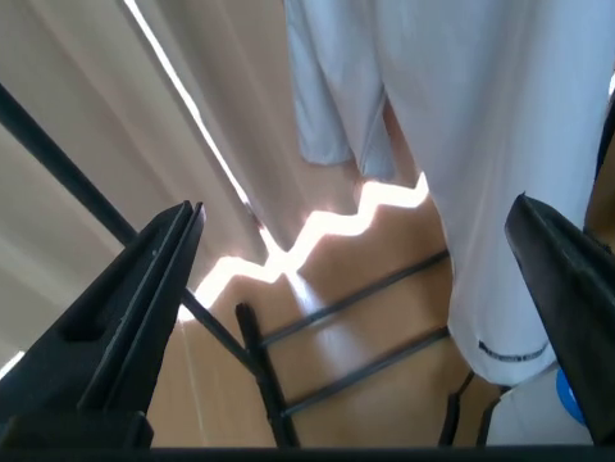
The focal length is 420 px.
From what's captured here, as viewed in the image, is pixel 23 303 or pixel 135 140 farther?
pixel 23 303

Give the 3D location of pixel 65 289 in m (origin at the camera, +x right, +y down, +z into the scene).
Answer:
(-0.519, 0.126, 0.911)

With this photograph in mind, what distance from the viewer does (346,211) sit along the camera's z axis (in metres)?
1.03

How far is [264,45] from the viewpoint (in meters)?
0.67

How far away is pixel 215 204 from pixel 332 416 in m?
0.48

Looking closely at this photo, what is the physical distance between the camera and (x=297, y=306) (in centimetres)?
95.8

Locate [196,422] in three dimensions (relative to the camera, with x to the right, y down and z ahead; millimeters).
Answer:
(-225, 390, 854)

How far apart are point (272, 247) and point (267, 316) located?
166 millimetres

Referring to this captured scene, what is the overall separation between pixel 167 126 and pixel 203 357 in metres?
0.51

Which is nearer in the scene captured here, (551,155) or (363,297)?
(551,155)

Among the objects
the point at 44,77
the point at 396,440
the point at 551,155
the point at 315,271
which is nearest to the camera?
the point at 551,155

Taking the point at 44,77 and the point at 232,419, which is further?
the point at 232,419

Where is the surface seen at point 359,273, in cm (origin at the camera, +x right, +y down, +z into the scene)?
(12.0, 9.9, 96.6)

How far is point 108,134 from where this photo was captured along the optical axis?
69.9cm

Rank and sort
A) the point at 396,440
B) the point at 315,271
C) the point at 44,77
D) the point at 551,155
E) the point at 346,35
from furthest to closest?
the point at 315,271 → the point at 396,440 → the point at 44,77 → the point at 346,35 → the point at 551,155

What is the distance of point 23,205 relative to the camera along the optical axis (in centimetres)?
73.6

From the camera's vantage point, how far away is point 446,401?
76.8 centimetres

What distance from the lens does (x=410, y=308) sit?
0.89m

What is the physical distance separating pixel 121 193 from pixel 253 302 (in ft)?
1.27

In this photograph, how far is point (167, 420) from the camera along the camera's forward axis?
87.4cm

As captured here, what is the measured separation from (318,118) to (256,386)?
0.55 meters

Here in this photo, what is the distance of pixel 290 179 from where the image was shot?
2.998ft

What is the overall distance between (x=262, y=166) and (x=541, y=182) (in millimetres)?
629
